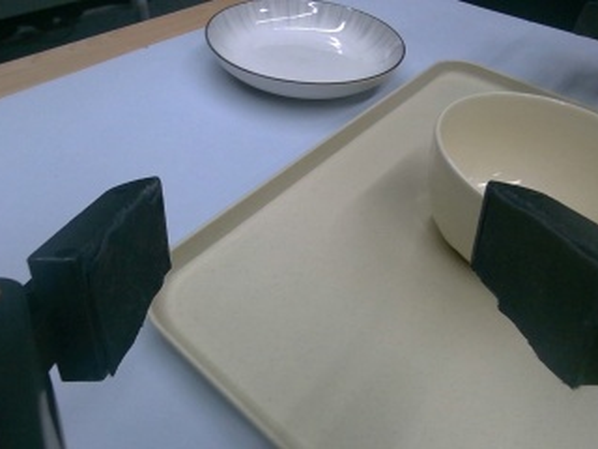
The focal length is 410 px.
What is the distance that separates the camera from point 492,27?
1.645 feet

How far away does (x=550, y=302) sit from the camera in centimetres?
7.7

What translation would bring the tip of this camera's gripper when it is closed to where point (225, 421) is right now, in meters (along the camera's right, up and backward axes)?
(-0.035, -0.089, -0.064)

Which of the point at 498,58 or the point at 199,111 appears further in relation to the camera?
the point at 498,58

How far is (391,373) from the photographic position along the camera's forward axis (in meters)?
0.192

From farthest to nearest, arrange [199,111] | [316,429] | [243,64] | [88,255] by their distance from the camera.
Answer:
[243,64] > [199,111] > [316,429] > [88,255]

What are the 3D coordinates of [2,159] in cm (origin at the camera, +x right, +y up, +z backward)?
(-20.2, 4.4, -27.2)

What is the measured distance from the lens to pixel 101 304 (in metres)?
0.069

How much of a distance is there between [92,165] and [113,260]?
234mm

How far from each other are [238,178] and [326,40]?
229 mm

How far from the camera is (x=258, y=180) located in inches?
10.96

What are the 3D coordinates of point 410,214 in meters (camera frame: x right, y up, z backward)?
(0.072, 0.007, -0.265)

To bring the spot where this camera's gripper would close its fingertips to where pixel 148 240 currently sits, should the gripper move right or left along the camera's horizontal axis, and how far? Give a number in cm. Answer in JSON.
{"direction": "left", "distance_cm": 3.6}

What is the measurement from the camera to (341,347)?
19.9 cm

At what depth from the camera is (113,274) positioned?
7.3 centimetres

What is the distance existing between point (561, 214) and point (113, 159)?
27.4 cm

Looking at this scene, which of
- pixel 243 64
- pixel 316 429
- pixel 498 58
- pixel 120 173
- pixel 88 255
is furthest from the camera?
pixel 498 58

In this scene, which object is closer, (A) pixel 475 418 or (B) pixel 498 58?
(A) pixel 475 418

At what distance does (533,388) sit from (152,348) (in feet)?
0.596

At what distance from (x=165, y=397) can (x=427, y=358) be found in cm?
12.3

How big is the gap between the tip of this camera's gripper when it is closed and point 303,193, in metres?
0.163

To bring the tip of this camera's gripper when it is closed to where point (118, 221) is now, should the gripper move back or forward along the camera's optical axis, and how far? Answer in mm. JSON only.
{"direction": "back", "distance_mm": 31}

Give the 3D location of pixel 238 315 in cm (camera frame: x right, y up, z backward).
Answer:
(-3.1, -4.6, -20.5)

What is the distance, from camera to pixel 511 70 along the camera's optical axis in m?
0.423

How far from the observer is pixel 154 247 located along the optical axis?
0.091 meters

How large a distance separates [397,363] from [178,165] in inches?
7.52

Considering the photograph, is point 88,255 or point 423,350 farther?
point 423,350
